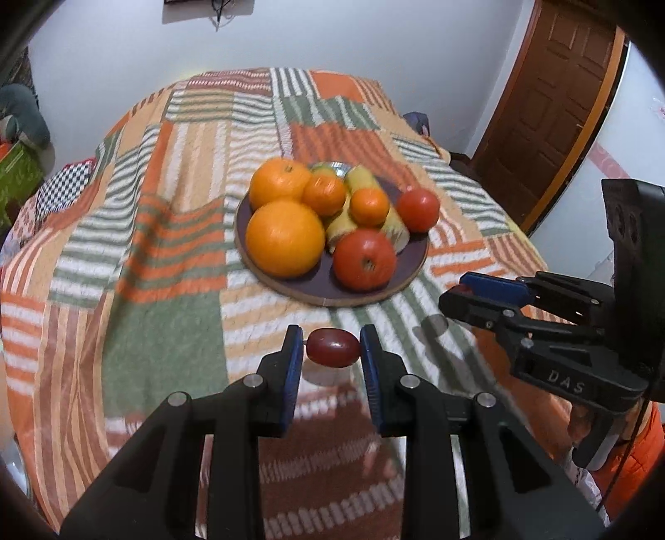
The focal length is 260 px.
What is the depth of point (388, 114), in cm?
50.7
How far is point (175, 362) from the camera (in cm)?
15.0
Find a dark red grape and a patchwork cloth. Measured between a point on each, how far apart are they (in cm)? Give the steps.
Dark red grape: at (333, 353), depth ~ 11.6 cm
Patchwork cloth: at (166, 233), depth ~ 22.3 cm
Gap in the image plane ~ 18.9 cm
Depth gap = 22.3 - 11.6 = 10.7 cm
Straight-line distance = sqrt(gap in the image plane**2 + depth gap**2) = sqrt(18.9**2 + 10.7**2) = 21.7 cm
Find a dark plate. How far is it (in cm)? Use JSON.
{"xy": [416, 270], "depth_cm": 21.9}
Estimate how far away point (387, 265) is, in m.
0.19
